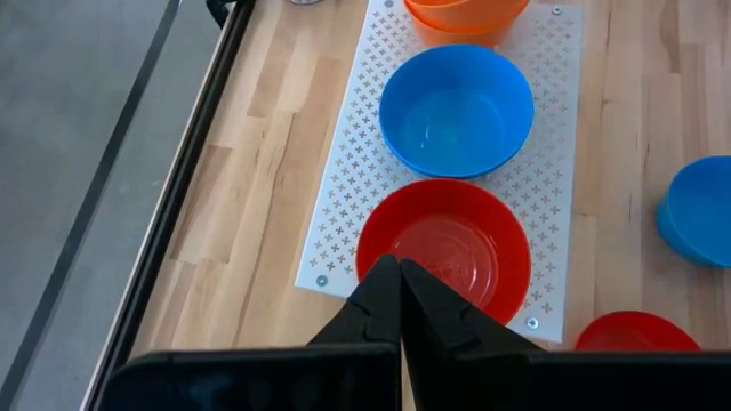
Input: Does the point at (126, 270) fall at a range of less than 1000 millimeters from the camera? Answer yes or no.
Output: no
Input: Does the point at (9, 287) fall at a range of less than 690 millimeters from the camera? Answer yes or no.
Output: no
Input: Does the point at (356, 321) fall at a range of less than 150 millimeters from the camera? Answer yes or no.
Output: yes
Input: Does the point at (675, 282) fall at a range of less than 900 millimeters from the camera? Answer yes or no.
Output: yes
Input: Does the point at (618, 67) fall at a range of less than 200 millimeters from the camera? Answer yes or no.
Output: no
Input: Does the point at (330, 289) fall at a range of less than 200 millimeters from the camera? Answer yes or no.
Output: no
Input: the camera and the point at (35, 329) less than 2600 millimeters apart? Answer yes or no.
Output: yes
